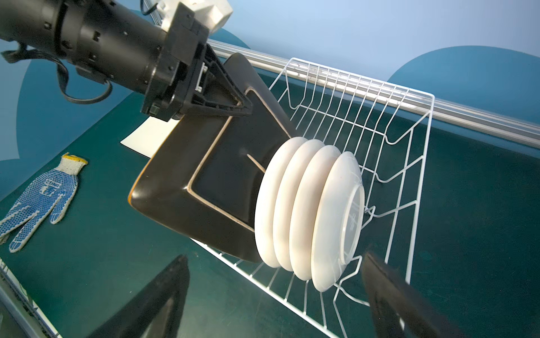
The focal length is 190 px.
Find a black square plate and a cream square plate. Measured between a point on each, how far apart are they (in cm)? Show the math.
Black square plate: at (216, 181), depth ~ 19.8 cm
Cream square plate: at (146, 137), depth ~ 52.8 cm
Offset in the image plane ~ 30.0 cm
Depth offset = 52.8 - 19.8 = 33.0 cm
Distance = sqrt(offset in the image plane**2 + depth offset**2) = sqrt(30.0**2 + 33.0**2) = 44.6 cm
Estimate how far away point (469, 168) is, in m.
0.43
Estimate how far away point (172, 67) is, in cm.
14.1
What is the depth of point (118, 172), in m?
0.48
